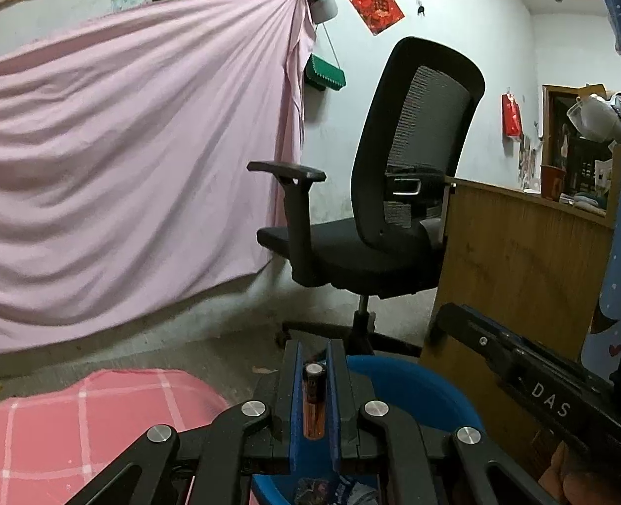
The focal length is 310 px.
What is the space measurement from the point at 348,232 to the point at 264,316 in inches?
23.56

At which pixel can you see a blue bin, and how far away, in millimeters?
(428, 384), 343 millimeters

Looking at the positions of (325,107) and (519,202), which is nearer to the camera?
(519,202)

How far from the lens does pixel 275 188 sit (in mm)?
1082

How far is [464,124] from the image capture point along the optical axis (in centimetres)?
70.1

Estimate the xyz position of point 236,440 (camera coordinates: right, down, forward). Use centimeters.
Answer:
(-1.9, 4.6, 6.3)

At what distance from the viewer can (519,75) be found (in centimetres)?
199.8

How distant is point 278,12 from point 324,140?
56.6cm

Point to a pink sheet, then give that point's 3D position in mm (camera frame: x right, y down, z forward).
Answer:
(102, 160), at (-621, -287, 725)

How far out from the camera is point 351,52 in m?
1.100

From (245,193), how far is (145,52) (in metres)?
0.615

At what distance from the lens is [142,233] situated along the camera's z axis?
0.861 meters

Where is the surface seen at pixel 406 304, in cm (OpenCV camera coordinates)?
(49.3, 26.1, 149.1)

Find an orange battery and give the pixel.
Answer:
(313, 405)

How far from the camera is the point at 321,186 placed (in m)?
1.208

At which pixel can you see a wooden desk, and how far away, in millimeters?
(522, 259), 464 millimeters

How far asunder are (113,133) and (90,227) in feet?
0.968

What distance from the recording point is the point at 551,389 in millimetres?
75

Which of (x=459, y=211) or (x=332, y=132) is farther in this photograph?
(x=332, y=132)

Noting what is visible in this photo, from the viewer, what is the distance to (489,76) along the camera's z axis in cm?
171.2

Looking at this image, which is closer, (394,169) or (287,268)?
(394,169)

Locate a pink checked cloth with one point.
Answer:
(51, 437)

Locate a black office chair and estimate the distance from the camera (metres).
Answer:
[389,235], 0.584 metres
